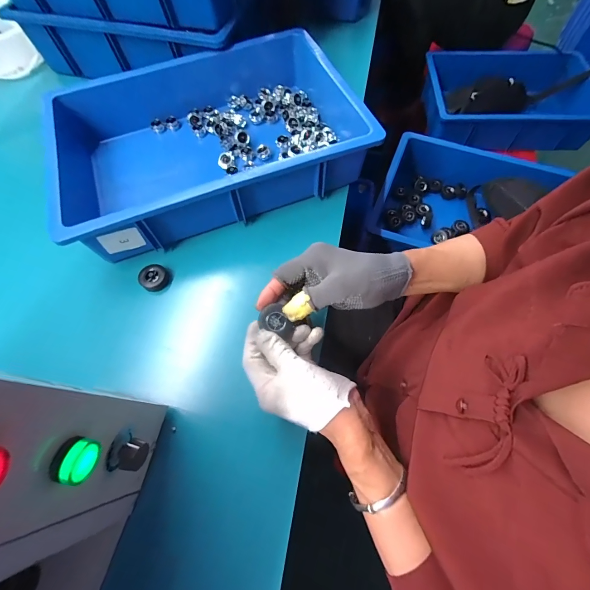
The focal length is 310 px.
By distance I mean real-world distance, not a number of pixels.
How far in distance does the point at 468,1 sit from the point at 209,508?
1277 mm

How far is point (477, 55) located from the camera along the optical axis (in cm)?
88.2

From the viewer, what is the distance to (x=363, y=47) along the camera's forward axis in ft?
2.259

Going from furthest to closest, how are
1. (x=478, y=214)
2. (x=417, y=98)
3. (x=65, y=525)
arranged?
(x=417, y=98) > (x=478, y=214) > (x=65, y=525)

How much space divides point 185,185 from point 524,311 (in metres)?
0.501

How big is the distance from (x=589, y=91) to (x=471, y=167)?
0.485m

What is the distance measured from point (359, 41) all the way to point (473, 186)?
0.422 m

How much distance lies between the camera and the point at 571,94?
2.830 feet

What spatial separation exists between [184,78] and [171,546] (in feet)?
2.260

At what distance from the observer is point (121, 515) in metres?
0.295

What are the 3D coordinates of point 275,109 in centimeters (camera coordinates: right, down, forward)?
(-3.5, -33.8, 56.6)

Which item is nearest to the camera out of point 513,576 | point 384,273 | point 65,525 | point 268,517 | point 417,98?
point 513,576

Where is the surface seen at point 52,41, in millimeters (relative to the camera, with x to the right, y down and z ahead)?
(-458, -480, 586)

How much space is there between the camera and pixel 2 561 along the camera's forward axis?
0.181 meters

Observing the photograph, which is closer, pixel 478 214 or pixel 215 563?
pixel 215 563

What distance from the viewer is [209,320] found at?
52.1cm

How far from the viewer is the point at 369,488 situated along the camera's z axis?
29.3 centimetres

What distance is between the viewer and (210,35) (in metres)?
0.503

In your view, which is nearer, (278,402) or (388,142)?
(278,402)

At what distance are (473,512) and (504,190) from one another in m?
0.671

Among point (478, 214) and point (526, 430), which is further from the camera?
point (478, 214)

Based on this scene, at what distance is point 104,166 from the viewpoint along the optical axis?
538mm

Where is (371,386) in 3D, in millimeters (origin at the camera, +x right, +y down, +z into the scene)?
(103, 123, 417)
